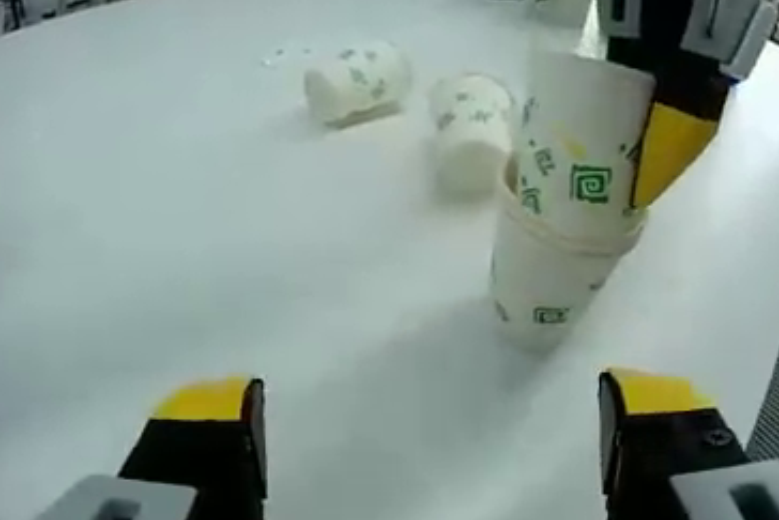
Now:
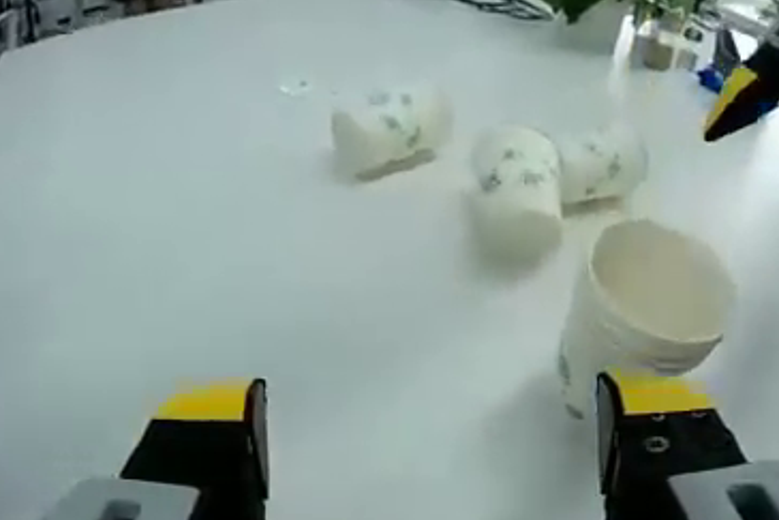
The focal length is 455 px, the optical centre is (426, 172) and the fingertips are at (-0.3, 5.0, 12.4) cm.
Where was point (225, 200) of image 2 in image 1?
[205, 151]
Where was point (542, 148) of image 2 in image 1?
[494, 93]
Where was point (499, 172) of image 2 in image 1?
[452, 112]
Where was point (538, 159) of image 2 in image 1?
[488, 101]
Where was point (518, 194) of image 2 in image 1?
[469, 130]
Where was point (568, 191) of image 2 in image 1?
[524, 137]
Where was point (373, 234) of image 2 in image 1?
[340, 174]
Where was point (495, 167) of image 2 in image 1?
[449, 109]
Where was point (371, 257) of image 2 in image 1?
[337, 194]
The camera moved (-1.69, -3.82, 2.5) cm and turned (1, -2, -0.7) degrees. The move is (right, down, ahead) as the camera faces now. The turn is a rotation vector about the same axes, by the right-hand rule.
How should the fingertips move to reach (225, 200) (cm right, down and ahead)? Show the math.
Same point in image 1: (205, 151)
Lens distortion: too large to triangulate
Depth ≈ 34.0 cm
Right of the camera ≈ -16.2 cm
Down from the camera ≈ 2.2 cm
From the fingertips = (right, down, depth) - fingertips = (-16.2, 2.2, 34.0) - (-0.3, 5.0, 12.4) = (-15.9, -2.8, 21.6) cm
Would the fingertips close on that exact spot? no
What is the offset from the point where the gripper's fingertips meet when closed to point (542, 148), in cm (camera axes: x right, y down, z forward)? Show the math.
Same point in image 1: (494, 93)
Lens distortion: small
Corrected for the turn = (494, 93) rotated by (-1, 2, 0.7) degrees = (511, 102)
Disparity in y = 102 - 148 = -46 px
Pixels from centre = 102 - 172 = -70 px
Depth = (focal length · move down - pixels from centre · move ahead) / disparity = (455 · (-3.82) - (-70) · 2.5) / (-46) = (-1738.1 - (-175)) / (-46) = -1563.1 / (-46) = 34.0 cm
Right of the camera ≈ 8.9 cm
Down from the camera ≈ -1.8 cm
From the fingertips = (right, down, depth) - fingertips = (8.9, -1.8, 34.0) - (-0.3, 5.0, 12.4) = (9.2, -6.8, 21.6) cm
Would the fingertips close on that exact spot? no
